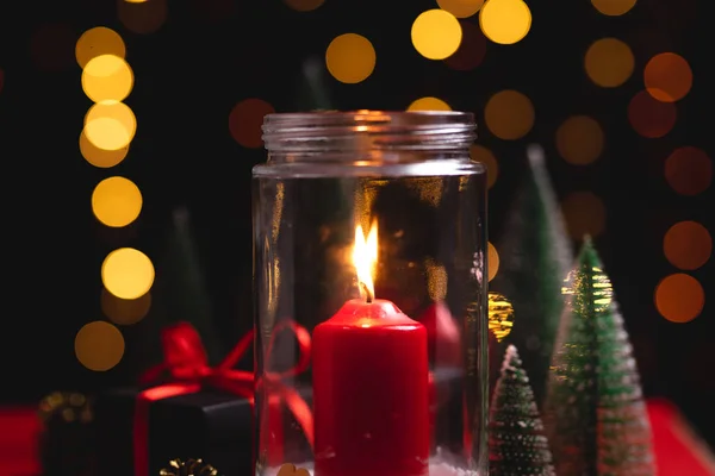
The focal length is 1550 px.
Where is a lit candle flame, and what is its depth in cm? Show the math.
Location: (366, 260)
Edge pixels: (367, 301), (372, 223)
Apparent size = √((372 - 367)² + (301 - 223)²) = 78 px
True size ≈ 3.9 cm
Depth = focal length × true size / apparent size = 1550 × 3.9 / 78 = 77.5 cm
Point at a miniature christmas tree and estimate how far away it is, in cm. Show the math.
Location: (535, 269)
Edge pixels: (535, 145), (538, 400)
Apparent size = √((538 - 535)² + (400 - 145)²) = 255 px
True size ≈ 14.5 cm
Depth = focal length × true size / apparent size = 1550 × 14.5 / 255 = 88.1 cm
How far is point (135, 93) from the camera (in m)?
1.27
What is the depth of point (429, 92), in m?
1.29
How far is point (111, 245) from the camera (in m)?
1.30
